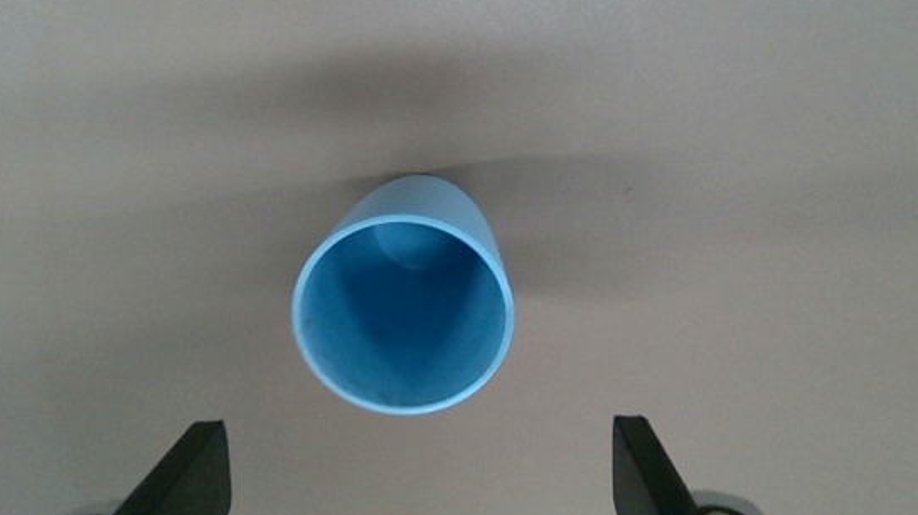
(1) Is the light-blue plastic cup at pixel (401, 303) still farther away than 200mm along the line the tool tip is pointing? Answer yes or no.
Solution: No.
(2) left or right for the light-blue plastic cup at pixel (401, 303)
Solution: Left.
